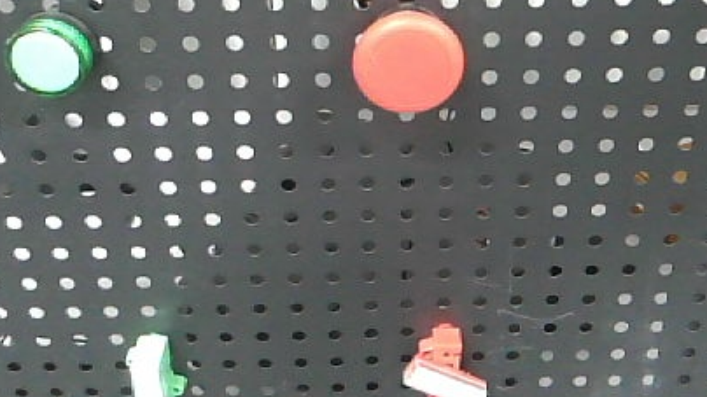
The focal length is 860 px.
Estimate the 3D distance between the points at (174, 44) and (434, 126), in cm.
10.3
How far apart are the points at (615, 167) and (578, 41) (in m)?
0.059
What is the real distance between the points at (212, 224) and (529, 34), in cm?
15.0
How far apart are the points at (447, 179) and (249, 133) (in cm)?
8.0
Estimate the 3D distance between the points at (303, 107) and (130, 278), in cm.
11.3
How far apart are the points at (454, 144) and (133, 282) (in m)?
0.149
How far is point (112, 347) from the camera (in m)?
0.383
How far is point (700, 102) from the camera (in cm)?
33.5
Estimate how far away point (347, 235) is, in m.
0.357
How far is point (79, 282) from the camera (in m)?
0.365
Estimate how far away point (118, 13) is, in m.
0.309
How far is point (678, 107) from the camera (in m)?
0.334
